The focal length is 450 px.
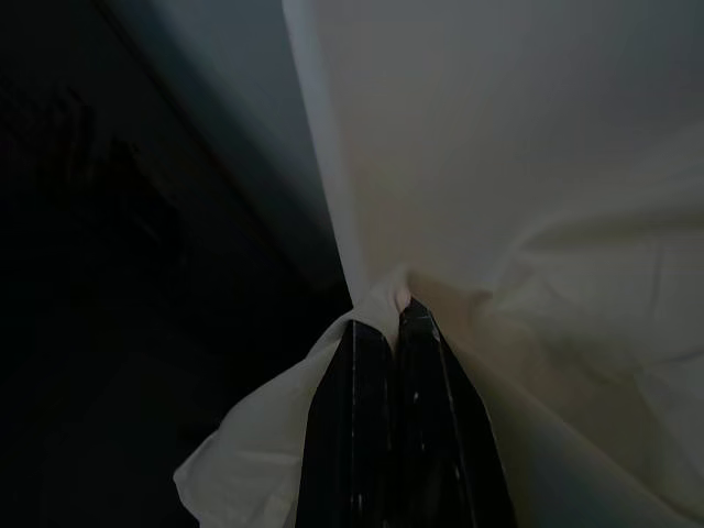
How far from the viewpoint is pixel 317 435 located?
0.243 ft

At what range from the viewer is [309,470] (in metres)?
0.073

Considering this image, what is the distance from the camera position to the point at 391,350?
0.090 metres

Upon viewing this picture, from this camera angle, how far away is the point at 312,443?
0.074 m

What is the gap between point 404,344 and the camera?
93 millimetres

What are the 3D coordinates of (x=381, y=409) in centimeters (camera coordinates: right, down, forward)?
(0.4, 2.3, 7.1)

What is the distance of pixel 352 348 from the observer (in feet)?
0.269

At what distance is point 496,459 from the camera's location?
0.069 m

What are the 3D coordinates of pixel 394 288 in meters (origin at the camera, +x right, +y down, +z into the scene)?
(0.009, 0.006, 0.105)

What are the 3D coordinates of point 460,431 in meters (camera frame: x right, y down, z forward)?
(0.017, 0.028, 0.075)

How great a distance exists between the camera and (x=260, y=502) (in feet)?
0.356

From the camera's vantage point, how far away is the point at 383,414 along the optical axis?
71 millimetres
